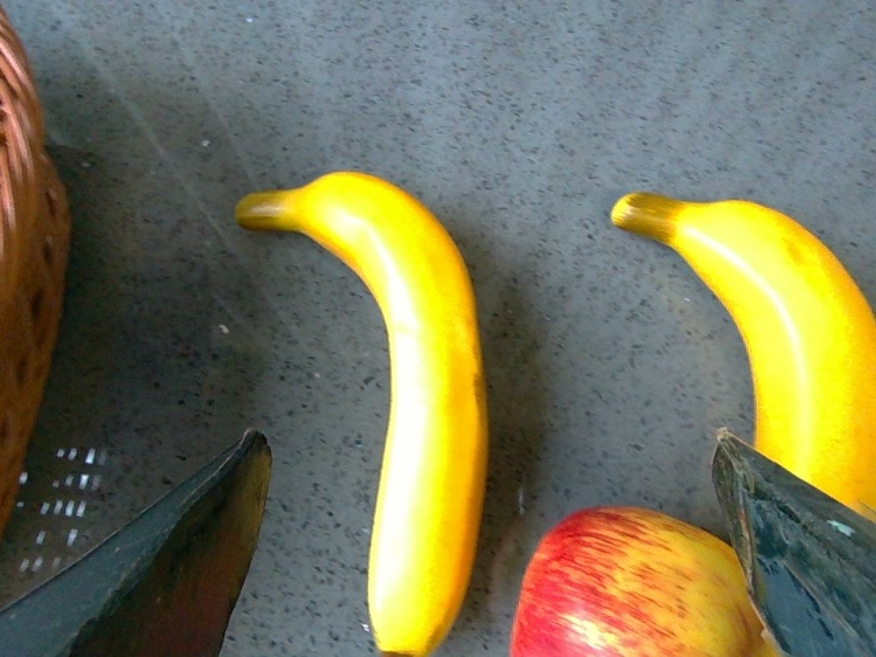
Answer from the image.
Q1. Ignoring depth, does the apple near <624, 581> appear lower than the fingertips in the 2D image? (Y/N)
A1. Y.

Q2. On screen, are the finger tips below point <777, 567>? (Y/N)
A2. N.

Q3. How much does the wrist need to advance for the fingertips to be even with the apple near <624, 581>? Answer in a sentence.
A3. Only counting the approach direction, the apple near <624, 581> is forward of the fingertip plane by 0.011 metres.

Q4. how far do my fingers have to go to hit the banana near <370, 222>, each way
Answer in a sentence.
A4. Getting the fingertips onto the banana near <370, 222> requires moving 0.033 metres left, 0.005 metres up and 0.118 metres forward.

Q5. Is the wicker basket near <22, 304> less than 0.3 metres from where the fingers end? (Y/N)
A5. Y

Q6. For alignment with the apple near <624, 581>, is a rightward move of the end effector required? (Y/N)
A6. Y

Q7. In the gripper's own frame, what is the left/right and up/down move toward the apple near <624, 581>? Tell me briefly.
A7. You'd move 0.039 metres right and 0.054 metres down.

